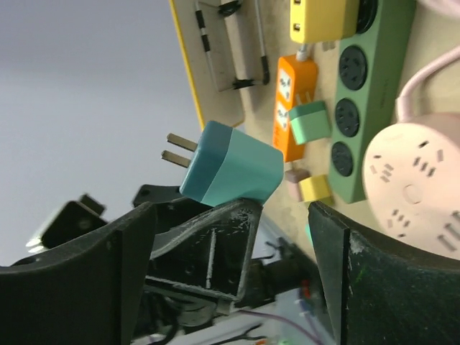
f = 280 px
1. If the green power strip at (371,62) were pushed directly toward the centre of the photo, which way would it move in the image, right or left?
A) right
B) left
B
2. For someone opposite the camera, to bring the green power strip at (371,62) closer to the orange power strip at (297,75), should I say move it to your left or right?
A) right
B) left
A
